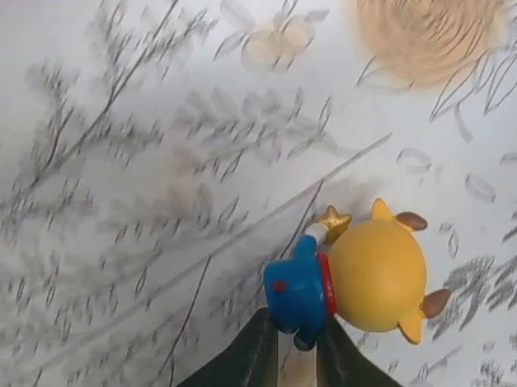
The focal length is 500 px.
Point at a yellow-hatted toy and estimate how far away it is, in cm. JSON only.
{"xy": [369, 281], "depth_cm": 12.0}
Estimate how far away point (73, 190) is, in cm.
13.5
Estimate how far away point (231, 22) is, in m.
0.13
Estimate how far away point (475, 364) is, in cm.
18.0
